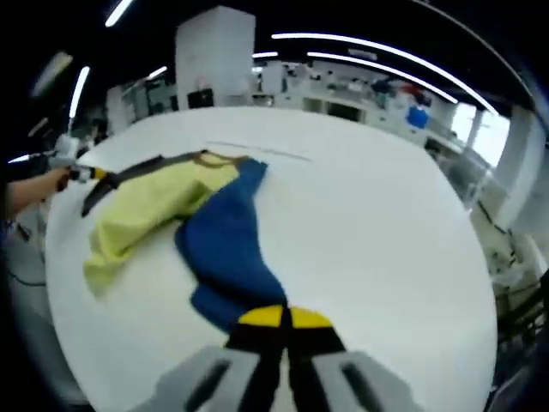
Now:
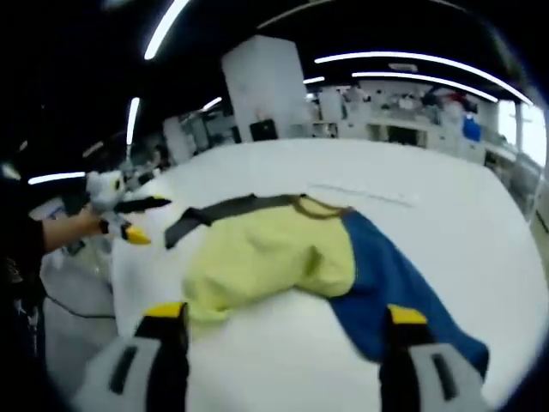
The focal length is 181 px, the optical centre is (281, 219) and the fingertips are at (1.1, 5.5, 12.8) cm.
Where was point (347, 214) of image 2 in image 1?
[242, 162]
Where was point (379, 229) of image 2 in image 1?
[269, 176]
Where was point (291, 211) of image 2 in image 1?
[190, 164]
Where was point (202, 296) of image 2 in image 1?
[103, 244]
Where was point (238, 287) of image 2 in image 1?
[129, 226]
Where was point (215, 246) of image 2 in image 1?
[118, 202]
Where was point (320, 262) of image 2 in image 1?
[201, 196]
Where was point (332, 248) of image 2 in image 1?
[213, 185]
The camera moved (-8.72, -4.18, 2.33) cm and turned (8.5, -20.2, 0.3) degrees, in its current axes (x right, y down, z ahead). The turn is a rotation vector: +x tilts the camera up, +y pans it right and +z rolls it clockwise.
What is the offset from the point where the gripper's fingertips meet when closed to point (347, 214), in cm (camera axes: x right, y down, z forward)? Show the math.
In image 1: (242, 162)
Lens distortion: too large to triangulate
Depth by eye: about 32.9 cm
Right of the camera: about 12.8 cm
Down from the camera: about -1.1 cm
Offset = (right, down, depth) - fingertips = (12.8, -1.1, 32.9) - (1.1, 5.5, 12.8) = (11.7, -6.6, 20.1) cm
If I closed now, would that point be between the fingertips? no
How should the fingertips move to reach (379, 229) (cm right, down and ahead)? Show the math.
In image 1: (269, 176)
Lens distortion: too large to triangulate
Depth by eye: about 28.2 cm
Right of the camera: about 17.2 cm
Down from the camera: about 1.7 cm
Offset = (right, down, depth) - fingertips = (17.2, 1.7, 28.2) - (1.1, 5.5, 12.8) = (16.1, -3.8, 15.4) cm
If I closed now, would that point be between the fingertips? no
